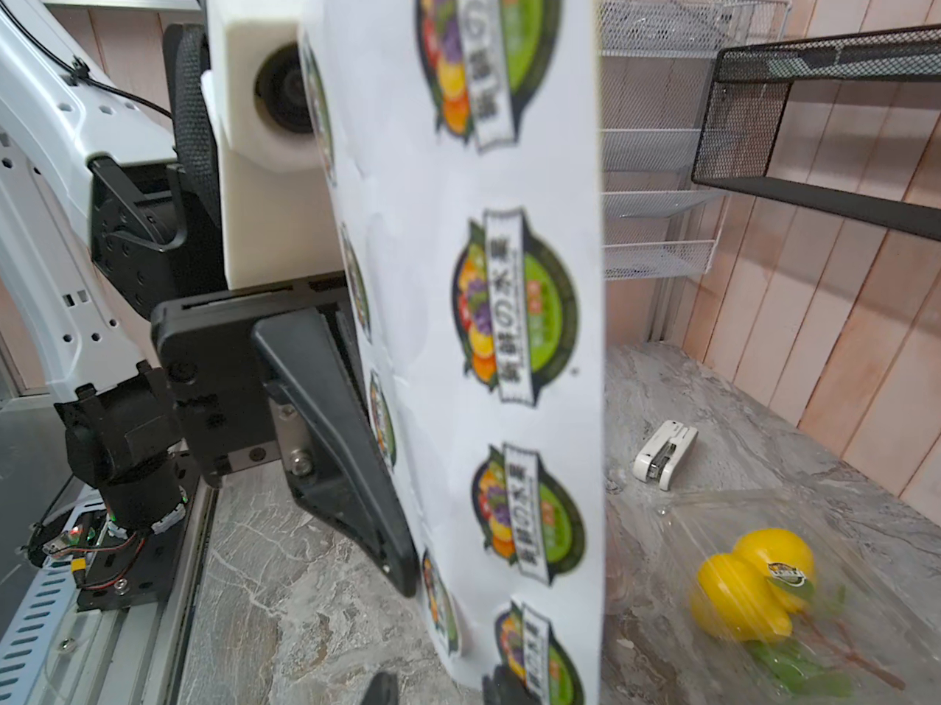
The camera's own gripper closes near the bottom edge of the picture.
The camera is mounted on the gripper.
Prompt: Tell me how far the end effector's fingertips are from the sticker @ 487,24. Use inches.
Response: About 3.9in.

